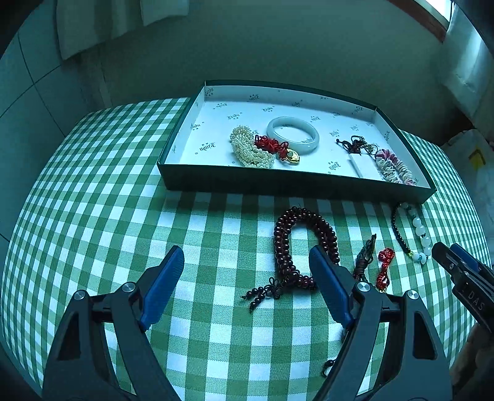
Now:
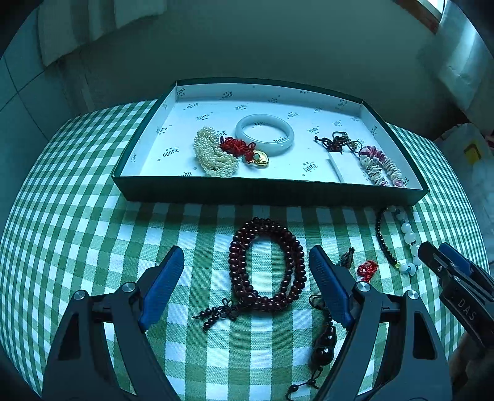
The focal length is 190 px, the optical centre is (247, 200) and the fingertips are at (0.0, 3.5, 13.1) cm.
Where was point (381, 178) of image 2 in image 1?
[394, 178]
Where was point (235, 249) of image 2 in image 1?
[278, 233]
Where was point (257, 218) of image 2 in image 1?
[295, 207]
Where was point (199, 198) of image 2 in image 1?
[241, 188]
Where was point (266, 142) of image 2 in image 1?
[295, 141]
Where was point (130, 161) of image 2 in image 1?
[171, 152]
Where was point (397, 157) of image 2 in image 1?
[408, 160]
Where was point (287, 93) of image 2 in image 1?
[308, 98]
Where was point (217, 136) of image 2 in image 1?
[252, 134]
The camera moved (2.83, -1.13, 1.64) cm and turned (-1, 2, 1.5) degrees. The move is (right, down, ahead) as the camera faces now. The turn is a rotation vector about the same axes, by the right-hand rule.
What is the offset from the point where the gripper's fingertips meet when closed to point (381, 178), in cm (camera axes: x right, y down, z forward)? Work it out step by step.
In image 1: (394, 178)
Lens distortion: too large to triangulate
Estimated depth: about 17.6 cm
Right of the camera: about 15.3 cm
Down from the camera: about -2.4 cm
Offset = (right, down, depth) - fingertips = (15.3, -2.4, 17.6) - (0.0, 3.5, 13.1) = (15.3, -5.9, 4.5) cm
Between the fingers? no
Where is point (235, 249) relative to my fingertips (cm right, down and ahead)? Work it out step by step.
In image 1: (278, 233)
Lens distortion: small
Corrected for the turn = (278, 233) rotated by (1, -2, -1.5) degrees = (272, 229)
Parallax in x = 272 - 235 = 37 px
Pixels from centre = 272 - 247 = 25 px
Depth = (focal length * move right - pixels from centre * move ahead) / parallax = (190 * 2.83 - 25 * 1.64) / 37 = (537.7 - 41) / 37 = 496.7 / 37 = 13.4 cm
Right of the camera: about -0.9 cm
Down from the camera: about 3.6 cm
Offset = (right, down, depth) - fingertips = (-0.9, 3.6, 13.4) - (0.0, 3.5, 13.1) = (-0.9, 0.1, 0.3) cm
Between the fingers? yes
